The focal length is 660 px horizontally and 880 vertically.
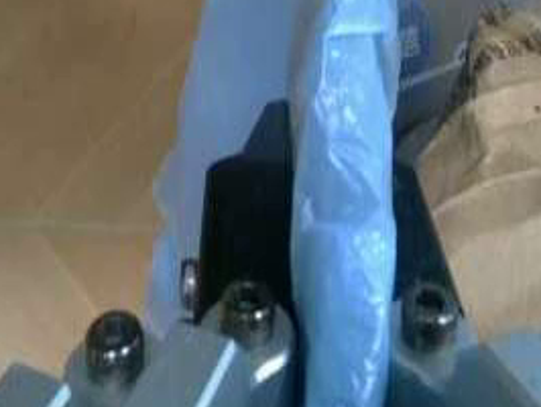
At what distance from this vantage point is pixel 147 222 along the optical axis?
32.52 inches

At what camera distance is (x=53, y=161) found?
80.0 cm

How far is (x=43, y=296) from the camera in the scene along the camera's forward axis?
770 millimetres

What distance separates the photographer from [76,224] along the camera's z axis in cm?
79.7

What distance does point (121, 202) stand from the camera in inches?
32.28

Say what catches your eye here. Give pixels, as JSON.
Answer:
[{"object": "blue bag", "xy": [334, 263]}]

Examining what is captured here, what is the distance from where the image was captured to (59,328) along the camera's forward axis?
2.523ft

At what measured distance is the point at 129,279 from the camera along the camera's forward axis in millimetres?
805
